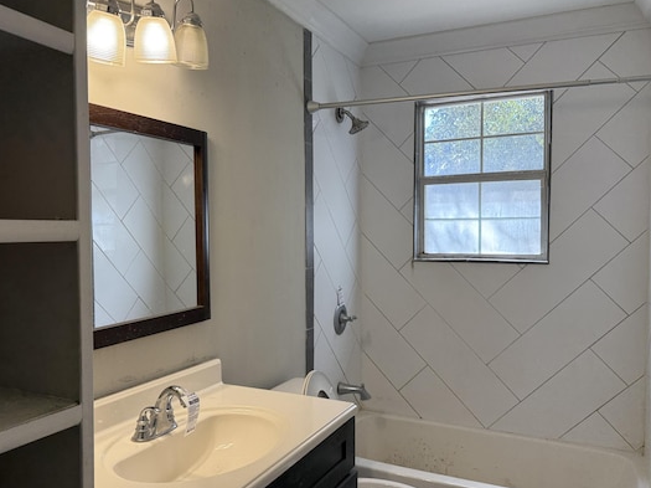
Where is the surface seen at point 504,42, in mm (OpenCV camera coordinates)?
(893, -1006, 2761)

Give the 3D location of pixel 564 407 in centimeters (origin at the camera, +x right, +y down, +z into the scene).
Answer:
(120, 82, 274)

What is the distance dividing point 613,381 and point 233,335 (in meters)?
1.87

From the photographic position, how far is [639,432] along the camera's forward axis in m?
2.61

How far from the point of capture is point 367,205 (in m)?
3.11

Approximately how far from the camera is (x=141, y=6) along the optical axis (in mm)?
1561

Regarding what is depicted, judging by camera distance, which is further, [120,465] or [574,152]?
[574,152]

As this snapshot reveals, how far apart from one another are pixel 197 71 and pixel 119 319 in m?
0.85

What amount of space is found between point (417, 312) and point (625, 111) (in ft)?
4.61

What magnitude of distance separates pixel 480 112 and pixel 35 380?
101 inches

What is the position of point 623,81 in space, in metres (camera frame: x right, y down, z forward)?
(1.12, -0.61, 2.08)

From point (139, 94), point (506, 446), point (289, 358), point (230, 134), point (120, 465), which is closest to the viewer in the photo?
point (120, 465)

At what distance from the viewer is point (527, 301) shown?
279cm

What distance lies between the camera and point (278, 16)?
2270 millimetres

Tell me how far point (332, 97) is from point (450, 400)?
1.72 meters

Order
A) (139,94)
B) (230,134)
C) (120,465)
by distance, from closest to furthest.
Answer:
1. (120,465)
2. (139,94)
3. (230,134)

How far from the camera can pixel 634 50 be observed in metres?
2.54

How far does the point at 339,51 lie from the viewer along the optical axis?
2821mm

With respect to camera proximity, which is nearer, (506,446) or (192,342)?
(192,342)

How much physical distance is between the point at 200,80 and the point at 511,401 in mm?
2192

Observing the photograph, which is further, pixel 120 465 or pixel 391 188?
pixel 391 188

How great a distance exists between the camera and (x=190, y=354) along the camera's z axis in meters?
1.78

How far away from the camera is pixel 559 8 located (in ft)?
8.35
